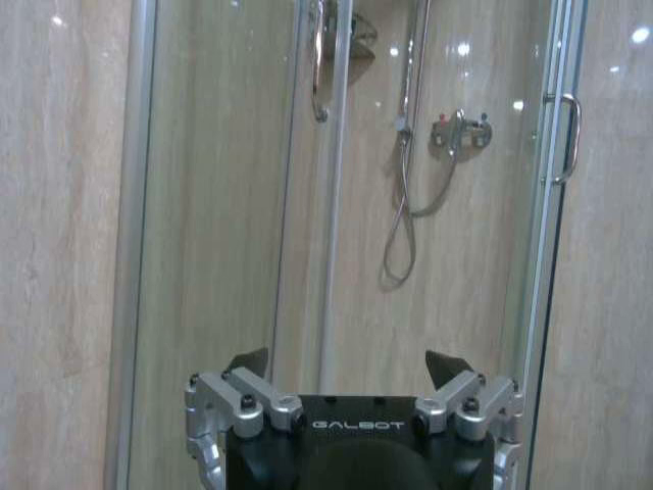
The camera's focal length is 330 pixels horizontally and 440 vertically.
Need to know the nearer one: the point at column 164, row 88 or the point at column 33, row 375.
The point at column 33, row 375

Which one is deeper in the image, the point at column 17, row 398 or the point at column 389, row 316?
The point at column 389, row 316

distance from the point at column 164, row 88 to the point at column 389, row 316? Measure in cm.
Around 94.1 centimetres

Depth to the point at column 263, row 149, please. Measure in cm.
Around 111.5 centimetres

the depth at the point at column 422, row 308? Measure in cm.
Around 125.4 centimetres

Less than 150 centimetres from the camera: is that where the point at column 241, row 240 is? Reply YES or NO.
YES

